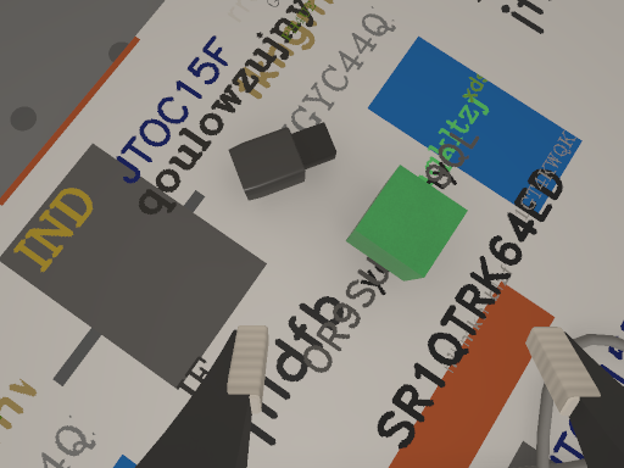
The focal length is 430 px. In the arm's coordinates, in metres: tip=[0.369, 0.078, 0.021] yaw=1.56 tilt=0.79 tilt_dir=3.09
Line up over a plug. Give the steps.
Plug: pixel (280, 159)
Spot straight below the gripper: (357, 320)
Offset right in the image ~ -0.034 m
Offset up in the image ~ 0.068 m
Image right, in the arm's axes = (cos(yaw), sin(yaw)) = (cos(1.56), sin(1.56)) = (0.011, 1.000)
Image up, in the arm's axes = (-sin(yaw), cos(yaw)) = (-1.000, 0.011)
Move = offset right * image right + offset up * image up = -0.034 * (0.011, 1.000) + 0.068 * (-1.000, 0.011) = (-0.068, -0.033) m
New position = tip + move = (0.369, 0.078) + (-0.068, -0.033) = (0.301, 0.045) m
Distance to move = sqrt((-0.068)**2 + (-0.033)**2) = 0.076 m
Lined up before moving (within 0.02 m)? 0.076 >= 0.02, so no
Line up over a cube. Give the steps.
Cube: pixel (407, 226)
Spot straight below the gripper: (357, 320)
Offset right in the image ~ 0.016 m
Offset up in the image ~ 0.037 m
Image right, in the arm's axes = (cos(yaw), sin(yaw)) = (cos(1.56), sin(1.56)) = (0.011, 1.000)
Image up, in the arm's axes = (-sin(yaw), cos(yaw)) = (-1.000, 0.011)
Move = offset right * image right + offset up * image up = 0.016 * (0.011, 1.000) + 0.037 * (-1.000, 0.011) = (-0.037, 0.016) m
New position = tip + move = (0.369, 0.078) + (-0.037, 0.016) = (0.332, 0.094) m
Distance to move = sqrt((-0.037)**2 + 0.016**2) = 0.040 m
Lined up before moving (within 0.02 m)? 0.040 >= 0.02, so no
